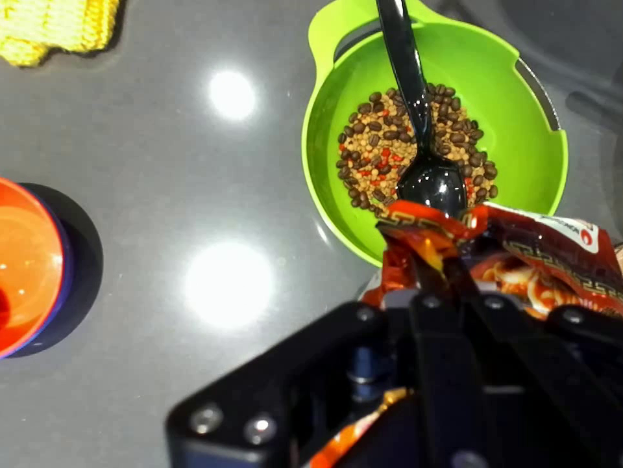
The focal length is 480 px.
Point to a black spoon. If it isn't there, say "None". (413,97)
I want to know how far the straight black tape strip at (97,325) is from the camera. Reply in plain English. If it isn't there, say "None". None
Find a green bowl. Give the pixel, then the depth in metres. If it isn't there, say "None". (511,82), 0.347 m
